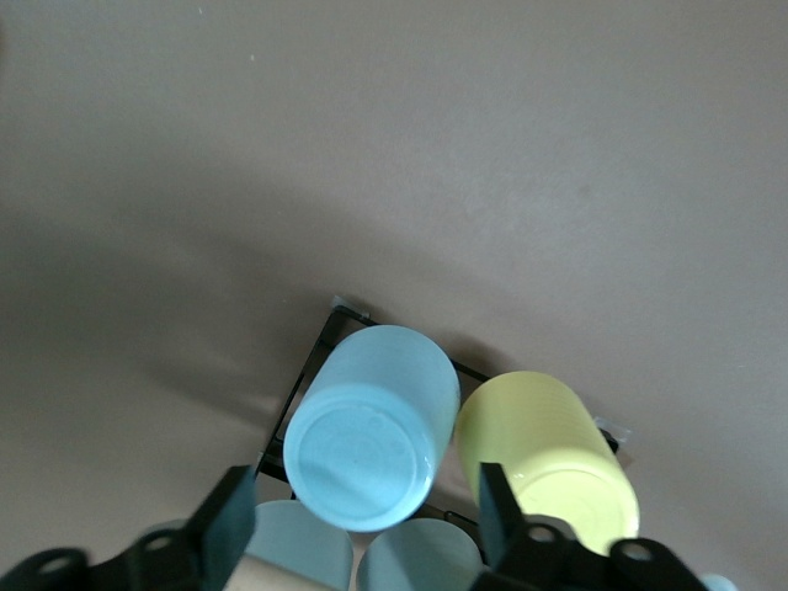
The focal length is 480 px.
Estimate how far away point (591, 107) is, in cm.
30.6
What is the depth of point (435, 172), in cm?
31.0
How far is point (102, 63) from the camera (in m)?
0.288
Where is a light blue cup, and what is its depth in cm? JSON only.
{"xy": [367, 434], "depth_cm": 17.9}
